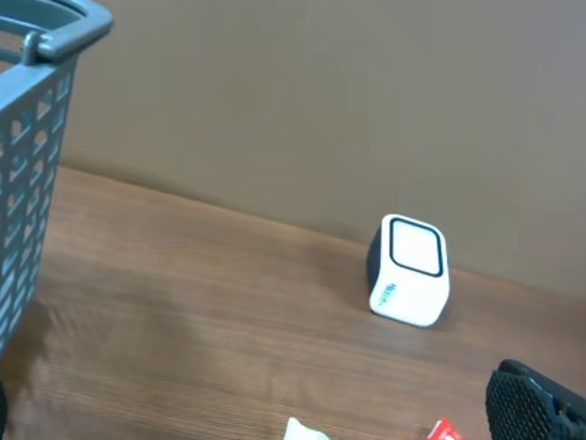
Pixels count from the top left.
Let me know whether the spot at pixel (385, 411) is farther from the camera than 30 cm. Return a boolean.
true
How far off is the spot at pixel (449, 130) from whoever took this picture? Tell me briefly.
66.3 cm or so.
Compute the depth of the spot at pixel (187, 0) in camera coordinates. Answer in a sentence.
It's roughly 56.7 cm from the lens.
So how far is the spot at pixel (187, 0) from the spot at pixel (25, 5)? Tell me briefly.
roughly 27.6 cm
